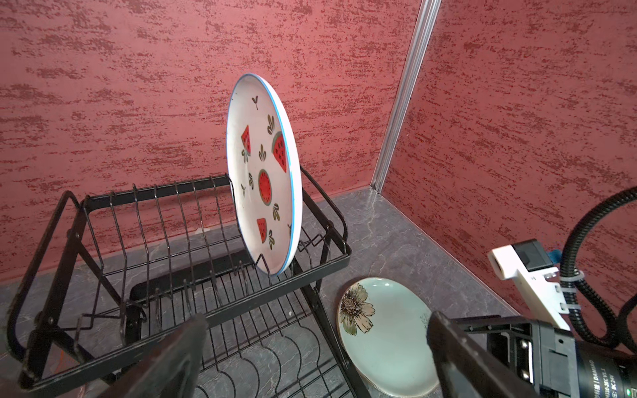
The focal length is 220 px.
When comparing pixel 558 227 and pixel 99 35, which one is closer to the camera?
pixel 99 35

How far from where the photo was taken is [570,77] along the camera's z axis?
0.411m

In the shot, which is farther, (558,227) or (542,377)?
(558,227)

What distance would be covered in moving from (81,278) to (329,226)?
0.531 metres

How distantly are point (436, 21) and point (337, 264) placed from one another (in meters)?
0.675

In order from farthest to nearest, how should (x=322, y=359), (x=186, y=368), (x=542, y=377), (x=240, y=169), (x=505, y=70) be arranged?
(x=505, y=70) → (x=322, y=359) → (x=240, y=169) → (x=542, y=377) → (x=186, y=368)

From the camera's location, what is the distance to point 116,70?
363 mm

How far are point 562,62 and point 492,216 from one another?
0.319m

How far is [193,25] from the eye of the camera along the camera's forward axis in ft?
1.244

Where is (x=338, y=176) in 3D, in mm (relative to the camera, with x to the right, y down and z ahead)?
(76, -67, 769)

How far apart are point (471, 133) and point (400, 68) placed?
0.267m

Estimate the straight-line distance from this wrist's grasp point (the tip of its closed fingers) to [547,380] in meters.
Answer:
0.214

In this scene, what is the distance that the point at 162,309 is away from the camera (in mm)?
422

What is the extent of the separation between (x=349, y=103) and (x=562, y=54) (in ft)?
1.384

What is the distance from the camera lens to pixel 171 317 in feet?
1.342

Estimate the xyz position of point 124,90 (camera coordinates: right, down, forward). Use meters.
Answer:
(-0.326, -0.171, 0.381)

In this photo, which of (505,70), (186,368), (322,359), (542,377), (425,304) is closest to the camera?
(186,368)

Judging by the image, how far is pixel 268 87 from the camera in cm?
18.9

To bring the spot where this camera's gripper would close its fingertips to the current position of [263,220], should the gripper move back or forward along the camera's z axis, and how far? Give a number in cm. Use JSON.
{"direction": "forward", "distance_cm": 18.6}

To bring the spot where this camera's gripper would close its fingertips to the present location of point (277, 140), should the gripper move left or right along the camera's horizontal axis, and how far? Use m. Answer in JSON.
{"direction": "left", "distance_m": 0.036}

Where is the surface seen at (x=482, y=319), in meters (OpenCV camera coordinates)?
(0.160, 0.110, 0.215)

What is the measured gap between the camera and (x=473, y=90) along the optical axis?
548mm

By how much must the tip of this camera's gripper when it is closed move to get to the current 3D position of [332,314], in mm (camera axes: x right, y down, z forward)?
(35, 169, 359)

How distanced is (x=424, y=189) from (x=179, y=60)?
0.705 meters

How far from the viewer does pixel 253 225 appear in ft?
1.028

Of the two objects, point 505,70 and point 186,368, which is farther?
point 505,70

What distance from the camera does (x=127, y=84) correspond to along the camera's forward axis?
0.380 meters
